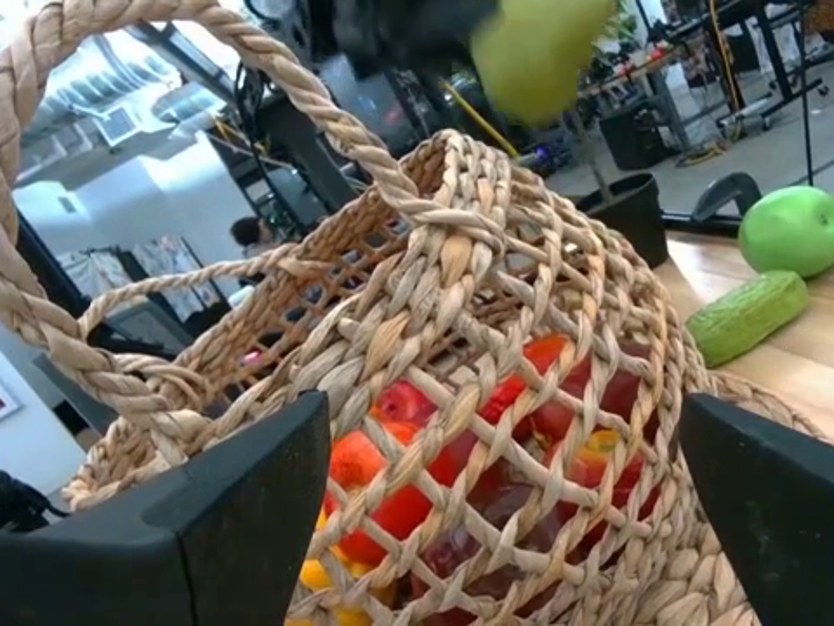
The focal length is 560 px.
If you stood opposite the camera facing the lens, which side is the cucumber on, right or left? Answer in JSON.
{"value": "left"}

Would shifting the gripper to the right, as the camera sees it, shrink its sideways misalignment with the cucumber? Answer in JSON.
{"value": "yes"}

